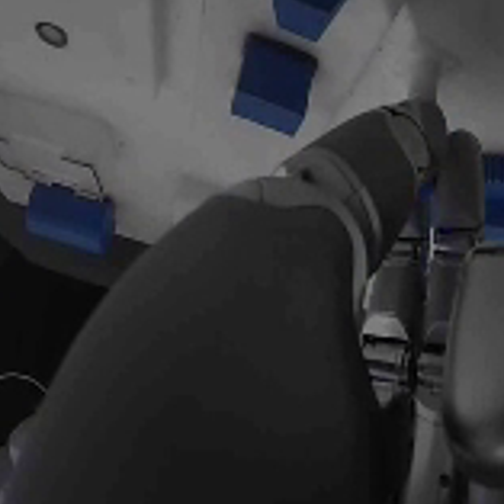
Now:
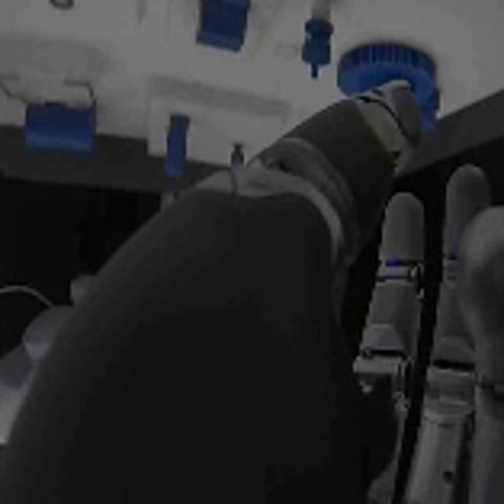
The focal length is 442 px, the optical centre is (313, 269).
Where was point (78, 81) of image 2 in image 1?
[80, 159]
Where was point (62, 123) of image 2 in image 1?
[70, 212]
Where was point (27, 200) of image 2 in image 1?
[59, 291]
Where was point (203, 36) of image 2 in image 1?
[246, 105]
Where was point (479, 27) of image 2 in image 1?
out of view
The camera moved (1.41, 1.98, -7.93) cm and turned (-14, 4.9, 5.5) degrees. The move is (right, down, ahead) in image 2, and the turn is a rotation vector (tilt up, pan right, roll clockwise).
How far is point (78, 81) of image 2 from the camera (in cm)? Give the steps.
Match in image 1: (80, 159)
Lens distortion: too large to triangulate
Depth ≈ 25.0 cm
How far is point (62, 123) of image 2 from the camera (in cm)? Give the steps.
Match in image 1: (70, 212)
Lens distortion: too large to triangulate
Depth ≈ 32.9 cm
